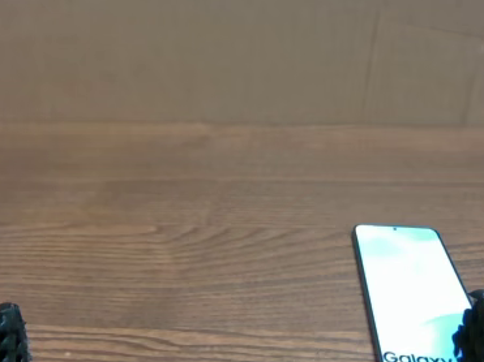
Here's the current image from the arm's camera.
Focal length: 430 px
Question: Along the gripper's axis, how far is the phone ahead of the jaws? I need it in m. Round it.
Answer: 0.17

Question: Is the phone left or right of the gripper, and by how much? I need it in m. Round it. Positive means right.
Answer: 0.14

